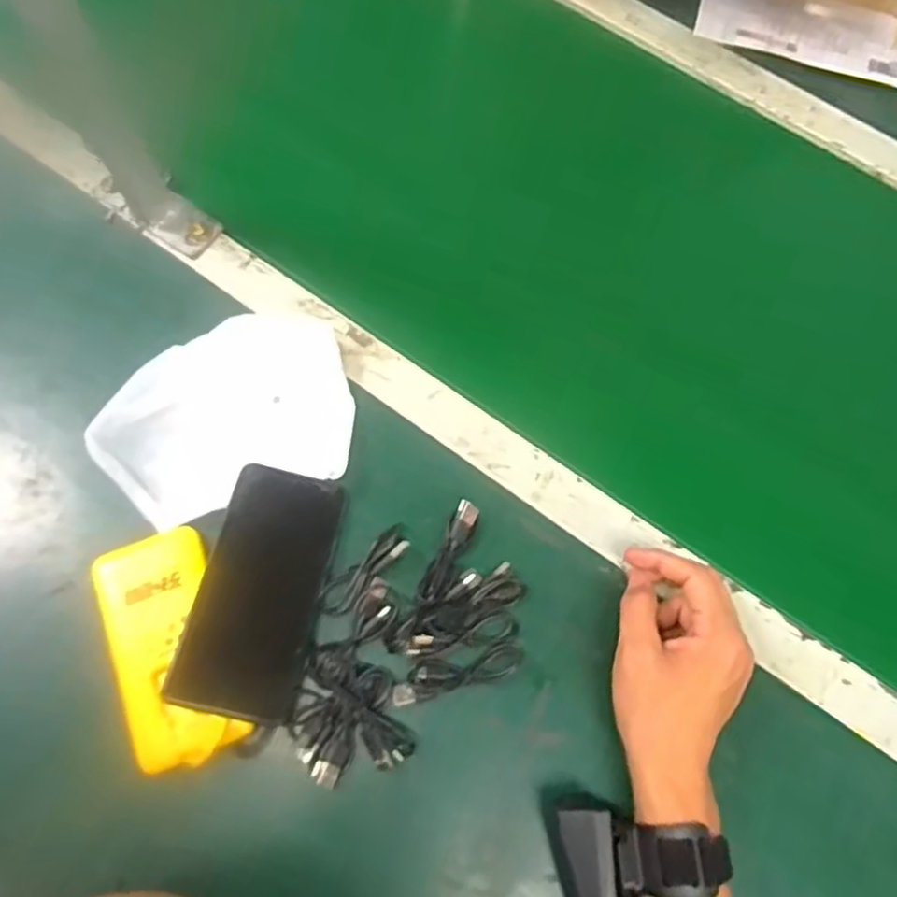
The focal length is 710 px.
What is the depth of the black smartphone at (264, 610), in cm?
46.7
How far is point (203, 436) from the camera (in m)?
0.47
